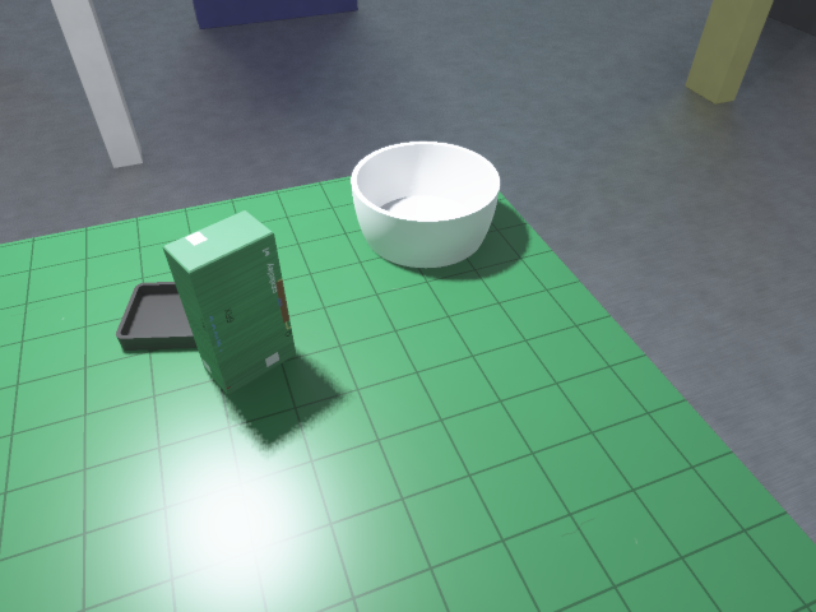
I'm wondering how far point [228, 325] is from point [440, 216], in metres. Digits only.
0.219
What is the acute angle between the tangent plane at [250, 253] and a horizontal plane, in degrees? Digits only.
89
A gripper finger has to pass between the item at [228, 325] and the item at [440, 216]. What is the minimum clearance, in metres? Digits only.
0.098
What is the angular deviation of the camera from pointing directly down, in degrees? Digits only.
47
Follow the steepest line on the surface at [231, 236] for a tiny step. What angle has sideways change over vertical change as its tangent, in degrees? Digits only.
90
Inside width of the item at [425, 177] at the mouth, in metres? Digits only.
0.102
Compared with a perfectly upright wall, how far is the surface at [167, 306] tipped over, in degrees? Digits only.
90
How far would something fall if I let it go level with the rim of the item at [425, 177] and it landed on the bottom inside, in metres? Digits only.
0.044
